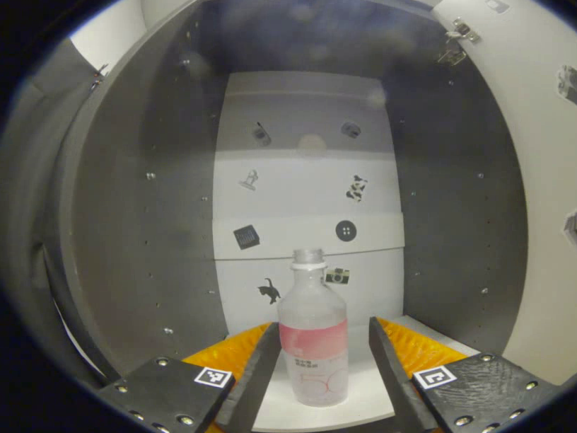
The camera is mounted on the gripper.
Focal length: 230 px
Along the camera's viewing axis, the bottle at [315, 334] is 15.8 centimetres out.
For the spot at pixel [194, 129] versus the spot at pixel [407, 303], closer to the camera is the spot at pixel [194, 129].
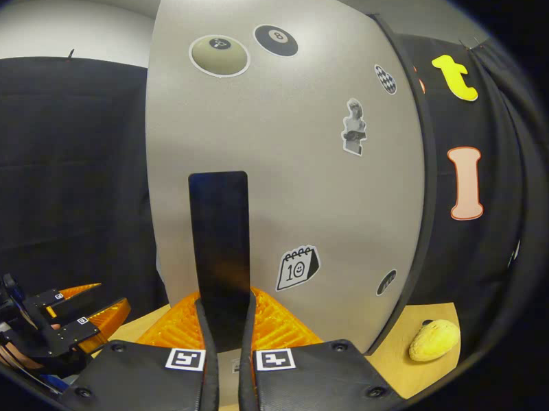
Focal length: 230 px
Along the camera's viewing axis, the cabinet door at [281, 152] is 15.5 centimetres out.
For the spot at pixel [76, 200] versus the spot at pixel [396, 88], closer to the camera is the spot at pixel [396, 88].
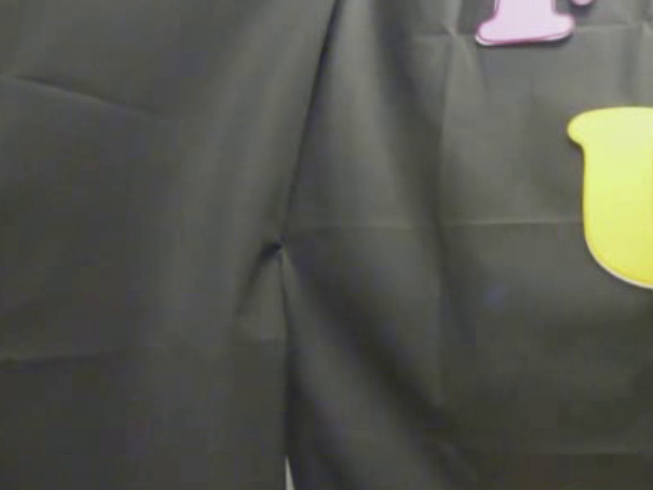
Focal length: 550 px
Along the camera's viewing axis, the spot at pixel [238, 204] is 97.1 centimetres out.
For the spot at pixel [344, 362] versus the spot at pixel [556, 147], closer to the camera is the spot at pixel [556, 147].
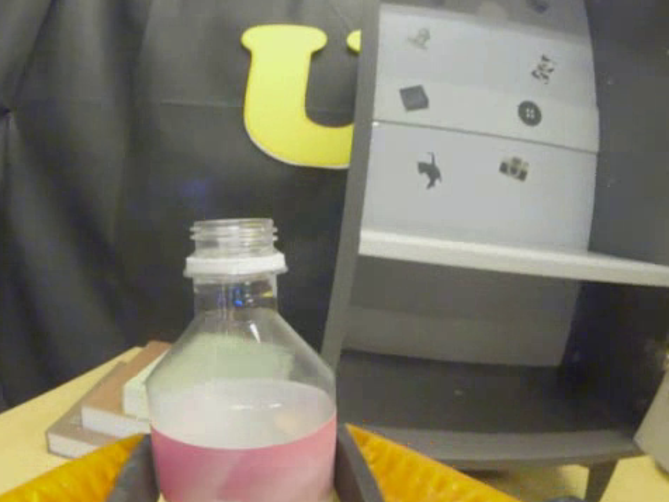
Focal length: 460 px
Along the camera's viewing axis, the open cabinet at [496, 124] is 64.9 centimetres out.
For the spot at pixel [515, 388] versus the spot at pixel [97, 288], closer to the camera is the spot at pixel [515, 388].
